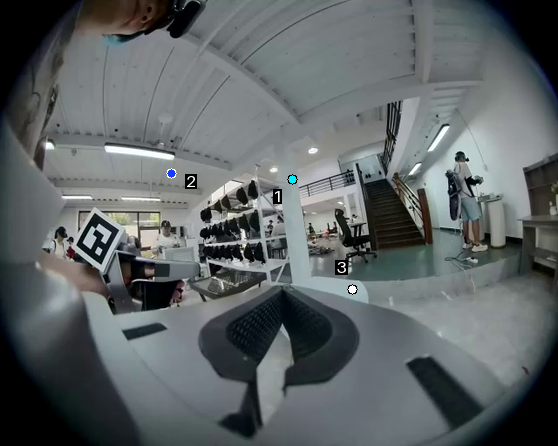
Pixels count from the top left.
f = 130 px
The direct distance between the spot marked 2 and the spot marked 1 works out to 3.0 m.
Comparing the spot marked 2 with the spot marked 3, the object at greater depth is the spot marked 2.
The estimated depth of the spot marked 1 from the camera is 2.0 m.
